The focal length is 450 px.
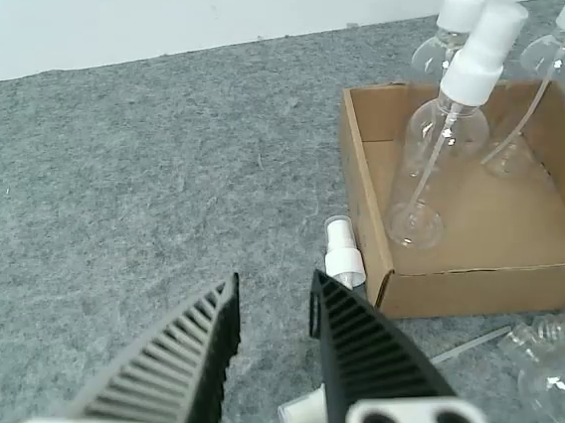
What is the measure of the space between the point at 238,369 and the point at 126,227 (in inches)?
5.20

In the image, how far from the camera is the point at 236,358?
0.248 meters

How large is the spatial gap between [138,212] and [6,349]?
114 millimetres

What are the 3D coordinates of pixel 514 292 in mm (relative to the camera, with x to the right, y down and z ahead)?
(123, 43, 238)

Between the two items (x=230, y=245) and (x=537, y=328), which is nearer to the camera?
(x=537, y=328)

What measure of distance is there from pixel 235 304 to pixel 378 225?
0.440 feet

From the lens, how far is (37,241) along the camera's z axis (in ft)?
1.009

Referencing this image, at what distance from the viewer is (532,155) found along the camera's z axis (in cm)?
34.2

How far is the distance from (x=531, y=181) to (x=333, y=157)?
145 mm

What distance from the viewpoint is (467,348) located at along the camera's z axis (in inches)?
9.77

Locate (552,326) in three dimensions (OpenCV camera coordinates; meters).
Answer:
(0.152, 0.065, 0.251)

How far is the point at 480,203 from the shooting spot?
1.034 feet

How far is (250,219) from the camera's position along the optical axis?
313 millimetres

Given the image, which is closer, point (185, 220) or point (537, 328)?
point (537, 328)

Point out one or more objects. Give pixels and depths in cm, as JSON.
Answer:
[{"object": "cardboard box", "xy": [470, 289], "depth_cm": 23.3}]

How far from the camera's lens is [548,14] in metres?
0.495

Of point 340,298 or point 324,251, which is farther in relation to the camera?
point 324,251

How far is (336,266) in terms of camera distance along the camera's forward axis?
0.858ft
